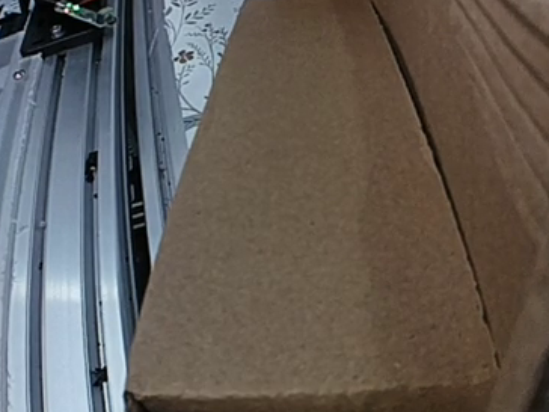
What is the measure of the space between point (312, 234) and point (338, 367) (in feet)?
0.08

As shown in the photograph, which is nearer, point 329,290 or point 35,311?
point 329,290

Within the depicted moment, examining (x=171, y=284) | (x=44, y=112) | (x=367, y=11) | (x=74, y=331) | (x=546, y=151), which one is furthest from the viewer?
(x=44, y=112)

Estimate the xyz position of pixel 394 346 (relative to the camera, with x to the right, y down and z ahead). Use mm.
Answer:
(15, 17, 61)

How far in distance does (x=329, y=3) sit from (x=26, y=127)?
0.741ft

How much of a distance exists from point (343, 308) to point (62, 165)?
0.825 feet

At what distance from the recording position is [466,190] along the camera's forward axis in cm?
7.4

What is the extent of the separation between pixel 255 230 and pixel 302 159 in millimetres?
20

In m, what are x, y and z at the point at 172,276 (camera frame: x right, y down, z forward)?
(-0.015, 0.011, 0.075)

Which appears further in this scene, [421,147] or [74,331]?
[74,331]

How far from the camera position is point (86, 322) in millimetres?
214

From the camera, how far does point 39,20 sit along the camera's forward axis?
0.38 metres

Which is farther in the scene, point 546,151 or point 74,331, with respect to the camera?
point 74,331

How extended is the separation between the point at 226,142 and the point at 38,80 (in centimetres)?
29.4

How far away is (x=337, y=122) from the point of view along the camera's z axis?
0.10m

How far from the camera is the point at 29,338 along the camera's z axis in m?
0.21

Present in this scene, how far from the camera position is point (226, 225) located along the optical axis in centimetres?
8.3

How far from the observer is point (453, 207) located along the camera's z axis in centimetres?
7.9

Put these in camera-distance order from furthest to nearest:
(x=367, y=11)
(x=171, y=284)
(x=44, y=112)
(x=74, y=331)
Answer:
(x=44, y=112), (x=74, y=331), (x=367, y=11), (x=171, y=284)

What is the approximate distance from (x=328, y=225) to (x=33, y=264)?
203 millimetres

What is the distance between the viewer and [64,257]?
0.24 metres

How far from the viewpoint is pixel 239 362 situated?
0.203ft

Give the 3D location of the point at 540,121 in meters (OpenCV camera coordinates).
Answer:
(0.031, -0.010, 0.053)
